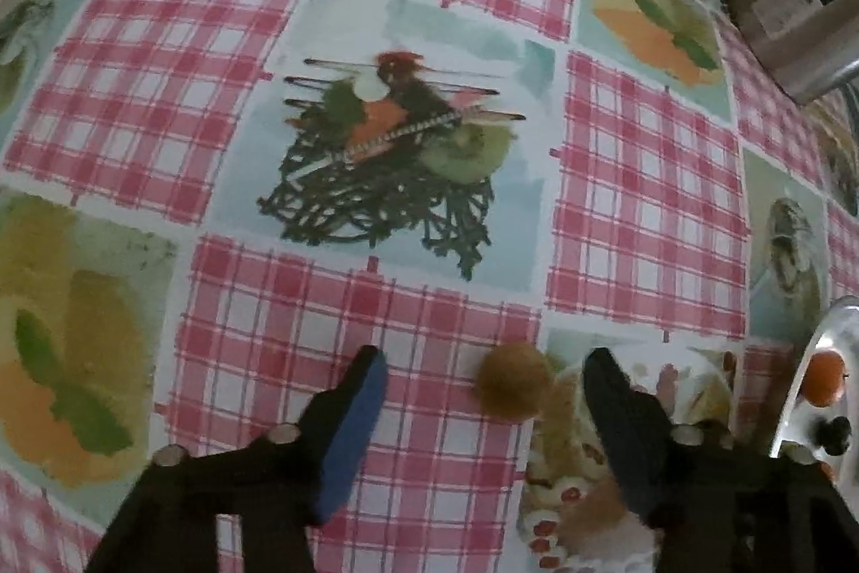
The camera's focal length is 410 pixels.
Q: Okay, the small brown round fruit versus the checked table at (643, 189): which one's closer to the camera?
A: small brown round fruit
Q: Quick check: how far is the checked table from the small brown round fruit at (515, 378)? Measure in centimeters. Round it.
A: 10
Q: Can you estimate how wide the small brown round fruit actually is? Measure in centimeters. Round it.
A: 2
